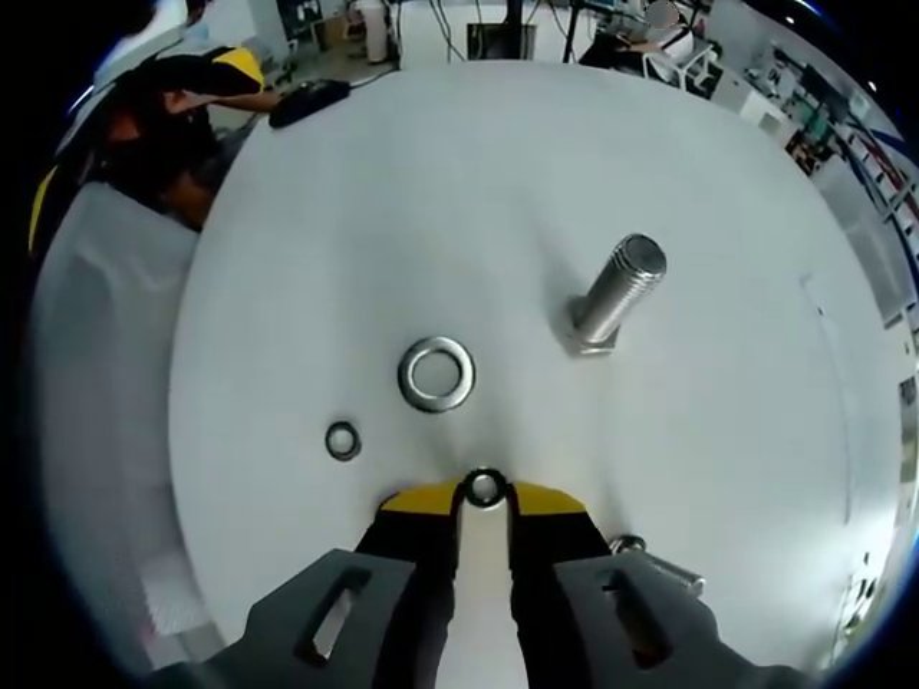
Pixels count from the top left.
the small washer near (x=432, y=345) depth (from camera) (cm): 14.3
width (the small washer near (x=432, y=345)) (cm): 3.5
